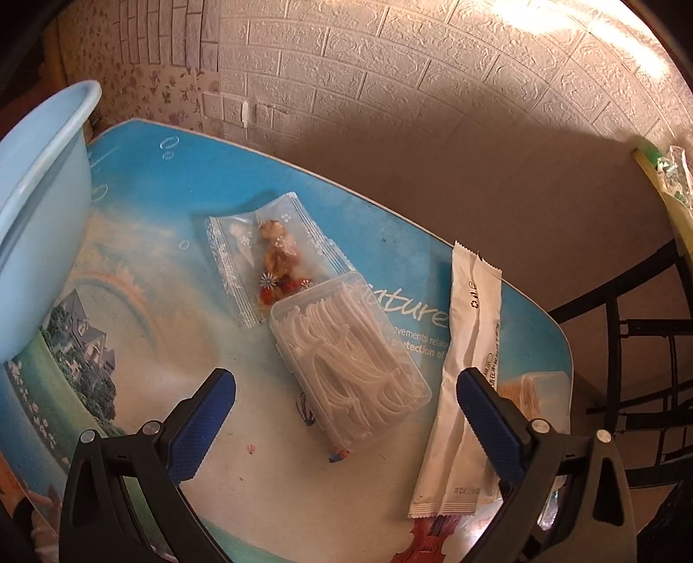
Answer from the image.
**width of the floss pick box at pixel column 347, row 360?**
5.4 cm.

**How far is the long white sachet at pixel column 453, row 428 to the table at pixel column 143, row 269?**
21.1 cm.

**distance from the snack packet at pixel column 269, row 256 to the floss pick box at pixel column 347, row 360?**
7.3 cm.

